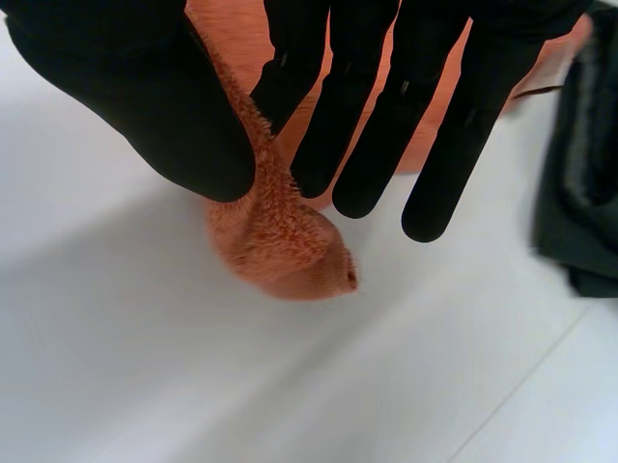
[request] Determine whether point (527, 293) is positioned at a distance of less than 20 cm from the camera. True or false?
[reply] false
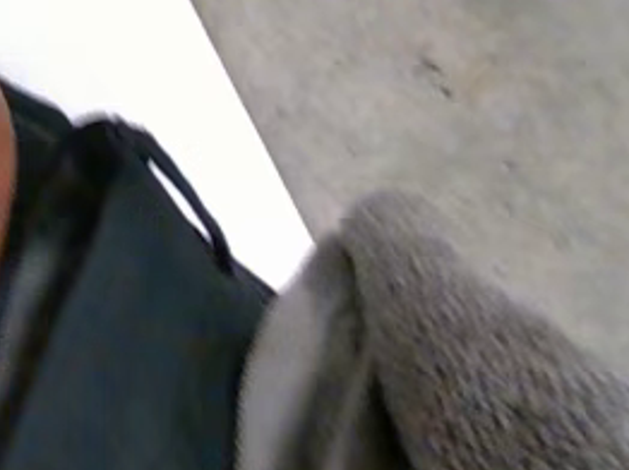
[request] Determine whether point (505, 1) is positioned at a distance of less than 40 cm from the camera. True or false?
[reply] false
